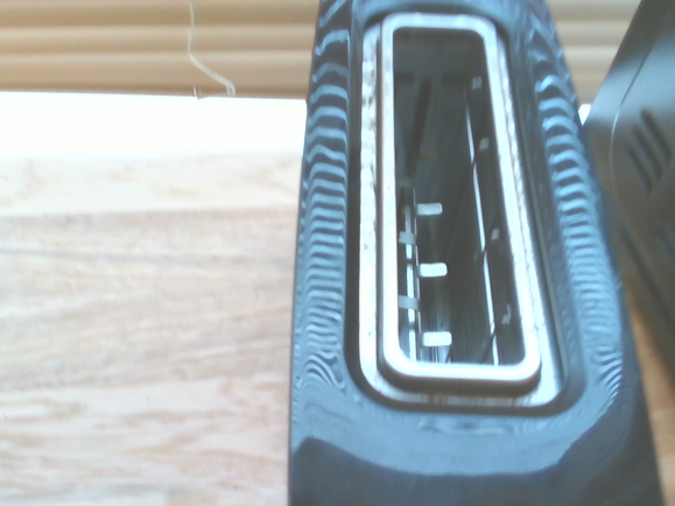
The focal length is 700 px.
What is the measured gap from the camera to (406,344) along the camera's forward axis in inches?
6.85

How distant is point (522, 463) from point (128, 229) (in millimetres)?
263

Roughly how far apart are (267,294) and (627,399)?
0.692 feet

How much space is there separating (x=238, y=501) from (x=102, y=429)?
6.8cm

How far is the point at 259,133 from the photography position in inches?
16.11

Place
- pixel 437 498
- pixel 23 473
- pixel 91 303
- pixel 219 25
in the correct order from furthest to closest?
pixel 219 25 → pixel 91 303 → pixel 23 473 → pixel 437 498

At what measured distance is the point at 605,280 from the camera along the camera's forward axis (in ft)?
0.605

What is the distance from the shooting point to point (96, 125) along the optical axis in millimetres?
405

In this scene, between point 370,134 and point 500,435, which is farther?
point 370,134

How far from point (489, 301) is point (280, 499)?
0.468 feet

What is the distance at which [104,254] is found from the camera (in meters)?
0.355

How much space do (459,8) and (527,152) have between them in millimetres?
65

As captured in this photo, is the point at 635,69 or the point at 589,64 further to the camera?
the point at 589,64

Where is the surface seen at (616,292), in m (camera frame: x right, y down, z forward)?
(0.071, 0.010, 0.183)

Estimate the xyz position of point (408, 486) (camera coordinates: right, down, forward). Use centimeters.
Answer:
(1.5, 5.0, 15.1)

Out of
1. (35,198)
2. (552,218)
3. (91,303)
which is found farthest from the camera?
(35,198)

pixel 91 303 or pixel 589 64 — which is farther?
pixel 589 64

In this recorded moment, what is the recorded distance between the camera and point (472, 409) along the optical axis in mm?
164

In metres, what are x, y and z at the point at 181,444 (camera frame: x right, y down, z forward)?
(-0.067, 0.083, 0.304)

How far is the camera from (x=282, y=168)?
0.395 metres

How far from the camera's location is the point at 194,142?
40.2 cm

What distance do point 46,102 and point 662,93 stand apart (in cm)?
32.7

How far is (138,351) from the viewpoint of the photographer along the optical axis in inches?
12.89
